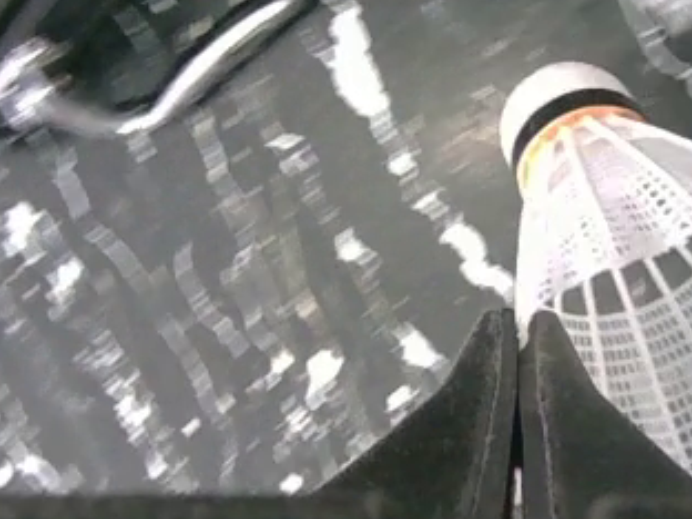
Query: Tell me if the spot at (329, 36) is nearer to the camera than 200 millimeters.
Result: No.
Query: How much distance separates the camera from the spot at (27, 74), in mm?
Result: 287
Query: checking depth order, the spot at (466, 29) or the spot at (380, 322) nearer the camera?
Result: spot at (466, 29)
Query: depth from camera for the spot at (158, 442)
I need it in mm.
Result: 386
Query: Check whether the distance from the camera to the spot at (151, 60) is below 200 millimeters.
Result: No.
